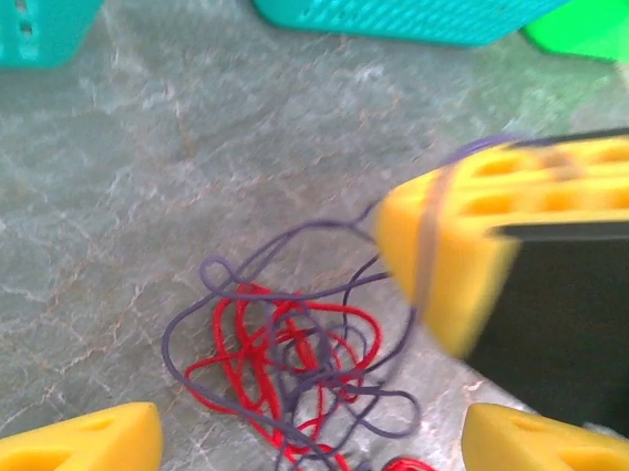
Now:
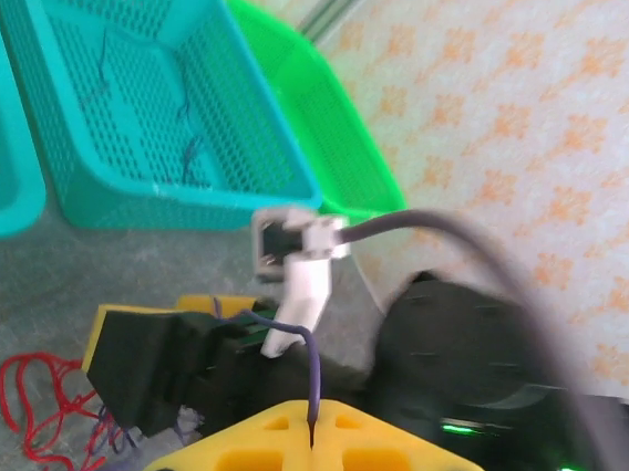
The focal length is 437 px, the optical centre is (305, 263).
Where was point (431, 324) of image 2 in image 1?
moved
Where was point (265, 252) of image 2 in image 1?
moved
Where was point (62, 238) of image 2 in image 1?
[256, 42]
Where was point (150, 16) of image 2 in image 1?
out of view
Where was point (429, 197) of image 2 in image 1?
out of view
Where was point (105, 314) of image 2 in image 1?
moved
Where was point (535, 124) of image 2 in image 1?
out of view
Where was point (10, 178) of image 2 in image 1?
out of view
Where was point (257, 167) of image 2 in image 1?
out of view
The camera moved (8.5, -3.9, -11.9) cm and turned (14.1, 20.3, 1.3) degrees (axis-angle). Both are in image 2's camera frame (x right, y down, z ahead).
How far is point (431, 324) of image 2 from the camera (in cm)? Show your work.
Match in image 1: it moved, so can't triangulate
Estimated depth: about 15.9 cm
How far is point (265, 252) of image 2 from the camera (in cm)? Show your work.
Match in image 1: it moved, so can't triangulate
Estimated depth: about 22.3 cm
